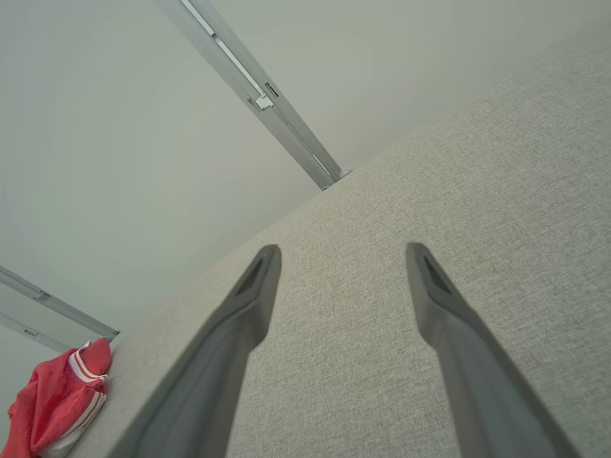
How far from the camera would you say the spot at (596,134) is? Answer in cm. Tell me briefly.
Roughly 20.5 cm.
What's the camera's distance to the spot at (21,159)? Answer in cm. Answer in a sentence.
Its depth is about 73.8 cm.
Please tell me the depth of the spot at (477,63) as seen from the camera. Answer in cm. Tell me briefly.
56.5 cm from the camera.
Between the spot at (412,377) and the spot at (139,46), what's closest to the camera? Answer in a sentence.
The spot at (412,377) is closer to the camera.
